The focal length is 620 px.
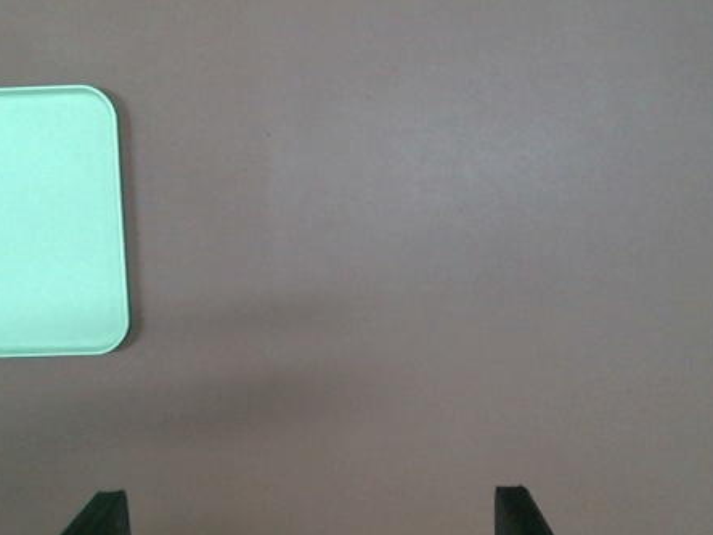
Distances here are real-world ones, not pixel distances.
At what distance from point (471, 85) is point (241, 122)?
22.8cm

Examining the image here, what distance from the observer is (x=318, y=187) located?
61.8 centimetres

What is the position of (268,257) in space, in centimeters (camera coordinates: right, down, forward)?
(-8.8, -1.0, 62.3)

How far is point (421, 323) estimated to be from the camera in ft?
2.060

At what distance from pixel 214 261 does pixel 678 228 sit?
465mm

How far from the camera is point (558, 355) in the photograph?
0.630 m

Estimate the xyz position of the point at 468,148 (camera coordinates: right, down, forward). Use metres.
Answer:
(0.110, -0.117, 0.614)

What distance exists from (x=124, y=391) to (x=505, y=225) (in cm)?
42.1

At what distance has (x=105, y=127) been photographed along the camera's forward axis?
0.609 m

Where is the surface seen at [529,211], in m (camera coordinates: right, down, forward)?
(0.172, -0.056, 0.619)

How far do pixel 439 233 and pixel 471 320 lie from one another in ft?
0.306

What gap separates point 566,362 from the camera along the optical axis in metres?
0.630

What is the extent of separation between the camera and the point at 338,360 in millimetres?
631

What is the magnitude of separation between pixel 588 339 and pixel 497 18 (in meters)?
0.331

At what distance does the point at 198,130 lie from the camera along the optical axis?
2.014 feet

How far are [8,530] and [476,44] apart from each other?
2.272ft

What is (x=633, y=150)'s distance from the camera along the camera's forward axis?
614 millimetres

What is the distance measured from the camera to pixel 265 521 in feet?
2.112
